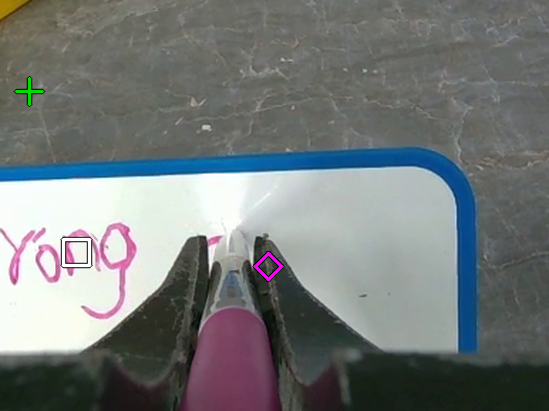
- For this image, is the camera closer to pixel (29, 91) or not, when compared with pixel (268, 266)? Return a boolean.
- False
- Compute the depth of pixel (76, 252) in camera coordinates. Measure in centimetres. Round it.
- I'd say 23cm.
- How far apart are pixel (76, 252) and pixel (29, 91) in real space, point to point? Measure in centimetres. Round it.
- I get 28cm.
